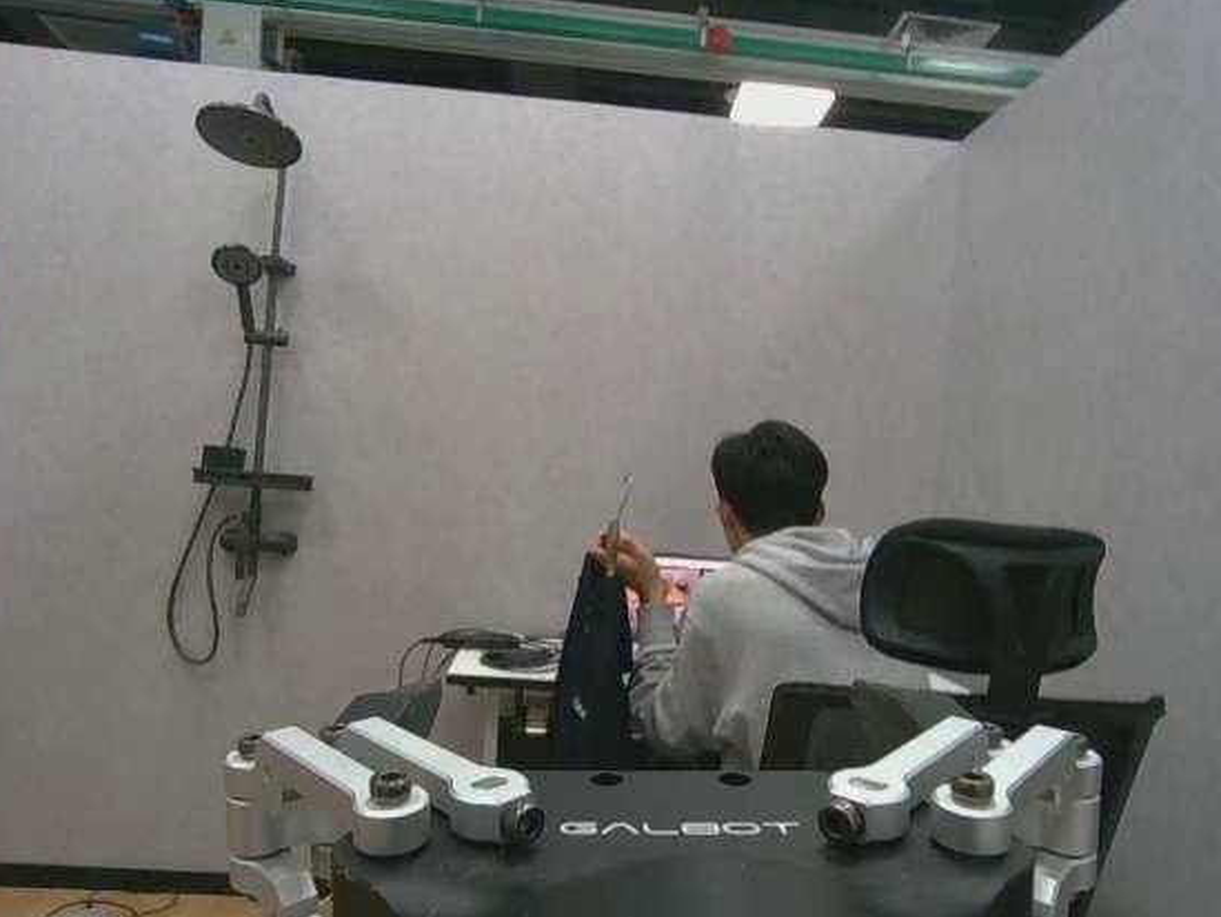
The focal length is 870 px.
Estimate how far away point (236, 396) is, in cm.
232.5
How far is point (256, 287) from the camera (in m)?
2.317
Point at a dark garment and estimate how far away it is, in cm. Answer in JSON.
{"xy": [589, 713], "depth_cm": 142.7}
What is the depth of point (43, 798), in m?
2.304
